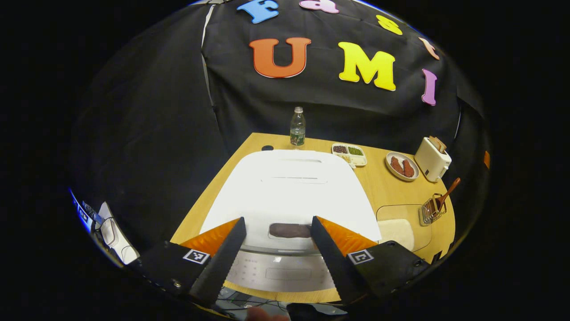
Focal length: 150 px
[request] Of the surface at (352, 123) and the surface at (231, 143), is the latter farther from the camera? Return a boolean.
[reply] True
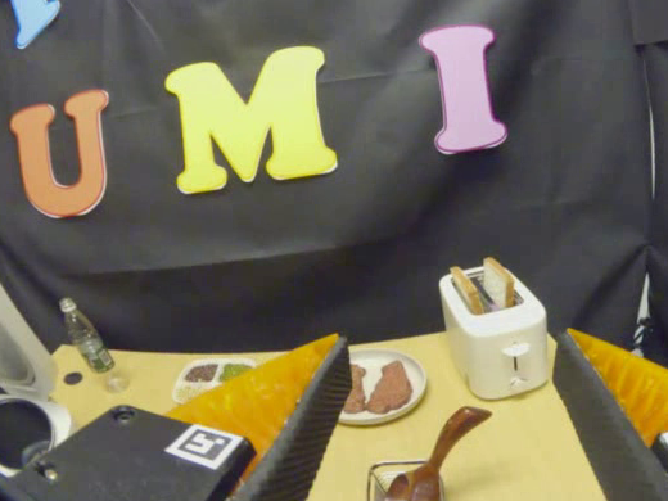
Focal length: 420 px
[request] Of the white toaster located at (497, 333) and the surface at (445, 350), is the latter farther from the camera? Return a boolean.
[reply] True
